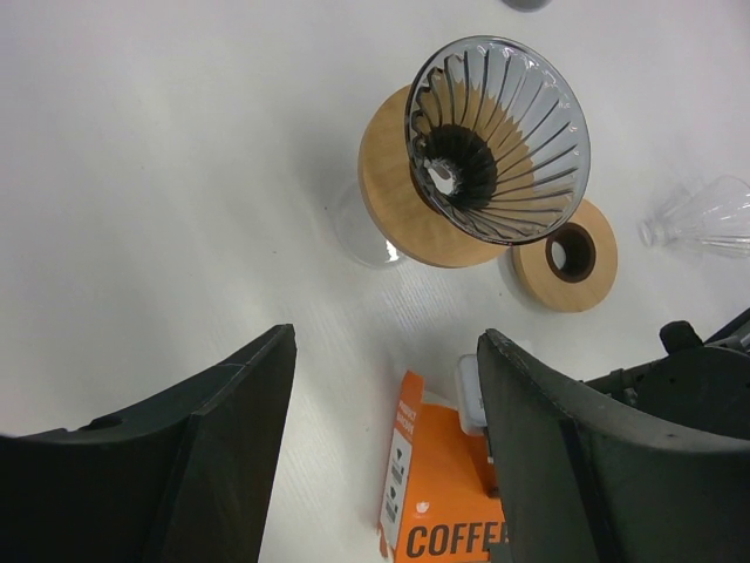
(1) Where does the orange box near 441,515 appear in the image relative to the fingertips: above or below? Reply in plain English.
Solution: In the image, the orange box near 441,515 is below the fingertips.
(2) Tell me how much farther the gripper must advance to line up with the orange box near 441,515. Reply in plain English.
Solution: The orange box near 441,515: 0.010 m.
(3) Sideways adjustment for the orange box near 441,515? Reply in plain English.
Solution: 0.047 m to the right, approximately.
